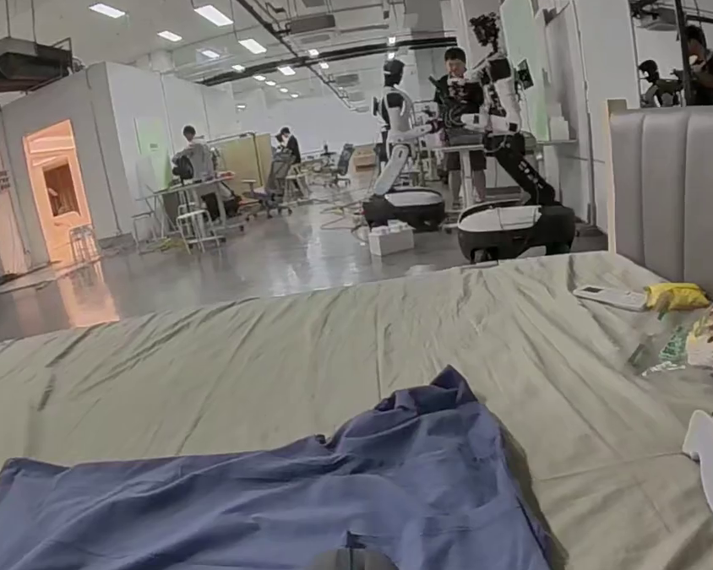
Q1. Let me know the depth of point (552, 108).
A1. 3.60 meters

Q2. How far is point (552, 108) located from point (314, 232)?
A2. 2.70 meters

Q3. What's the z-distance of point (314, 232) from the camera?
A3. 5.11 meters

